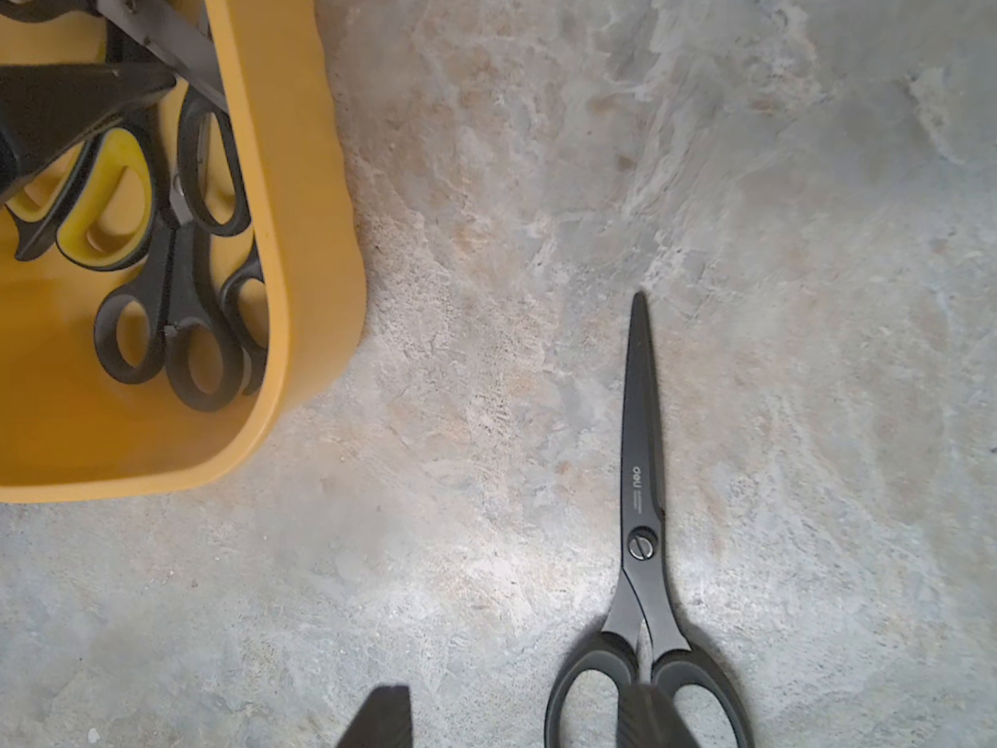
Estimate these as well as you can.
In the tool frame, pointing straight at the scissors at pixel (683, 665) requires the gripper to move down.
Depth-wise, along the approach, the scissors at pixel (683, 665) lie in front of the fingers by 8 cm.
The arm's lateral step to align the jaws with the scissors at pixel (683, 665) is 6 cm to the right.
